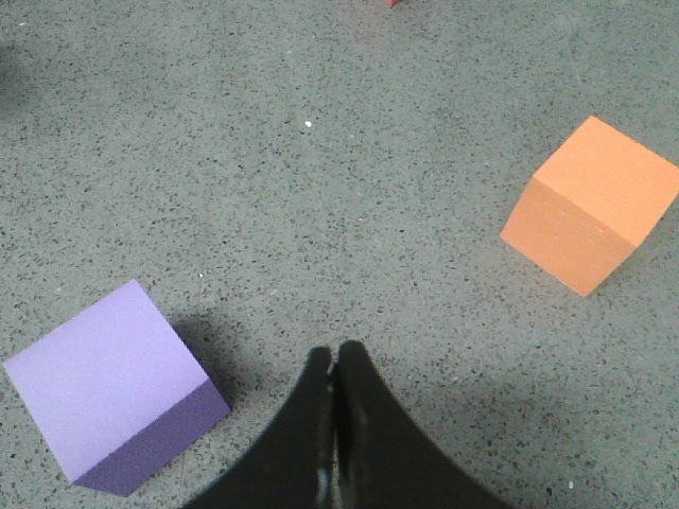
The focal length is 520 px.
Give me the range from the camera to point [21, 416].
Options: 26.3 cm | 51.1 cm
26.3 cm
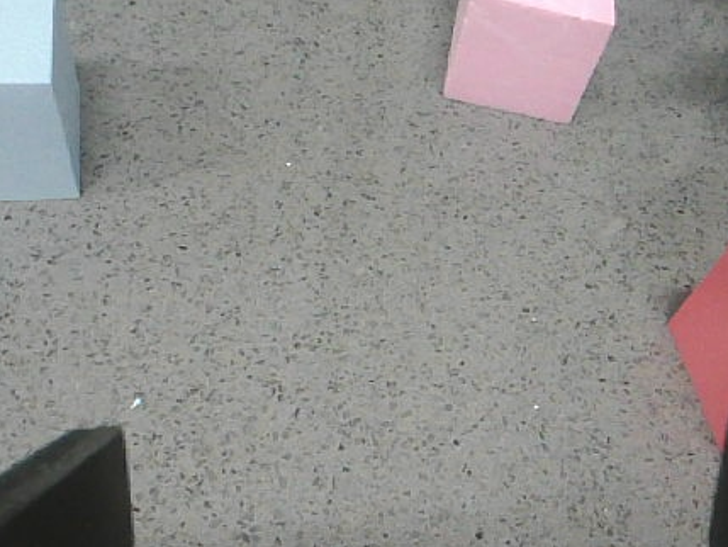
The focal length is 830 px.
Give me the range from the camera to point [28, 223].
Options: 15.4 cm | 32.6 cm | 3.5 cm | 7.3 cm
32.6 cm
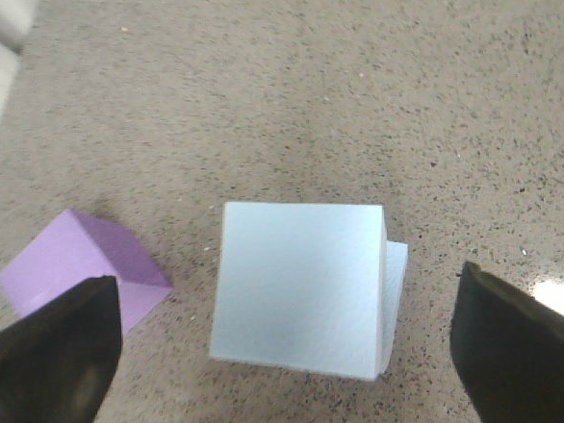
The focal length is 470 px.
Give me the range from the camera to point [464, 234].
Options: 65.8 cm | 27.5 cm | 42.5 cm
27.5 cm
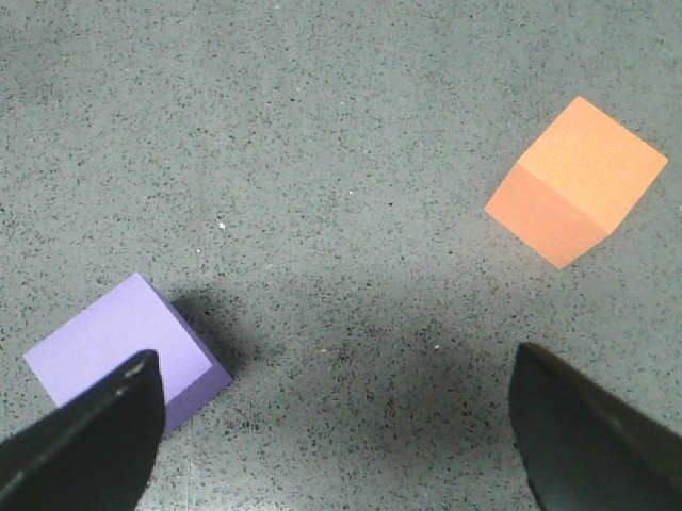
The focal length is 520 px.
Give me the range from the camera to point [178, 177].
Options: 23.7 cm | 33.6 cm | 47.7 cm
33.6 cm
